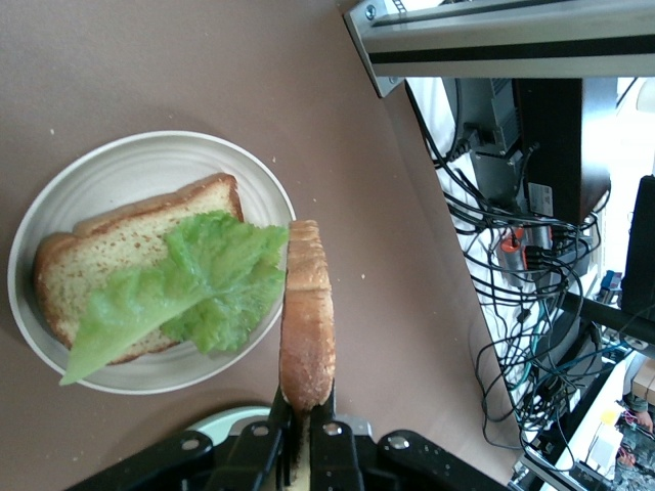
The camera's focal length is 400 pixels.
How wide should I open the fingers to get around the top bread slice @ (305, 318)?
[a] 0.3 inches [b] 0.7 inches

[b] 0.7 inches

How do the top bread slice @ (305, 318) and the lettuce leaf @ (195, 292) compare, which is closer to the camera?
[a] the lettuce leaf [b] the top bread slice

[b] the top bread slice

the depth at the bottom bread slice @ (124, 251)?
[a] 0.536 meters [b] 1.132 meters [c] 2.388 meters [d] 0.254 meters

[d] 0.254 meters

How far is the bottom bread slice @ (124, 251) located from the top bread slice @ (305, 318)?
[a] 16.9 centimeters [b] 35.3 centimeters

[a] 16.9 centimeters

